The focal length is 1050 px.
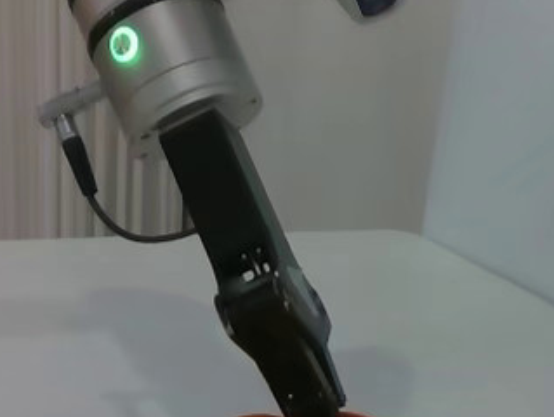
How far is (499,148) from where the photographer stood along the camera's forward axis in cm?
87.9

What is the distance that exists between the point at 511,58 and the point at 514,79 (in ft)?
0.06

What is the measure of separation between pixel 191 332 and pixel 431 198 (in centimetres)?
38.7

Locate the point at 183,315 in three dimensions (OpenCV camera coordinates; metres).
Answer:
(-0.062, 0.070, 0.688)

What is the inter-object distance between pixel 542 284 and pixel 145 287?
31.2cm

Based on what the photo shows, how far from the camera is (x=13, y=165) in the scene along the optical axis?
1.95 meters

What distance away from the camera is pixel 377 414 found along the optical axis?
0.57 m

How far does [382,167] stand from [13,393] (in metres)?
0.88

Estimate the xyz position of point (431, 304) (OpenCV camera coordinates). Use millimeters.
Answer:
(113, 70, 762)

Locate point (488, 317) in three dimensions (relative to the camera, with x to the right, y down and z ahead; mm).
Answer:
(151, 77, 747)

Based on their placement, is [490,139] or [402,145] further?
[402,145]

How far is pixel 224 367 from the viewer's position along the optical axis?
60.8 cm

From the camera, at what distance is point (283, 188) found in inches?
65.50

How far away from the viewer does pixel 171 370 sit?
0.59m

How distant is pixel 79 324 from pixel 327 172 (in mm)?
899

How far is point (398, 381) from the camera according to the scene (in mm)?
615

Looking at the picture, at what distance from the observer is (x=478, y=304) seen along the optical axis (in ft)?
2.53

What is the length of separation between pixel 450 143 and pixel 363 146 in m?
0.47

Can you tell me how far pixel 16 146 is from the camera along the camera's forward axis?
1.94 meters
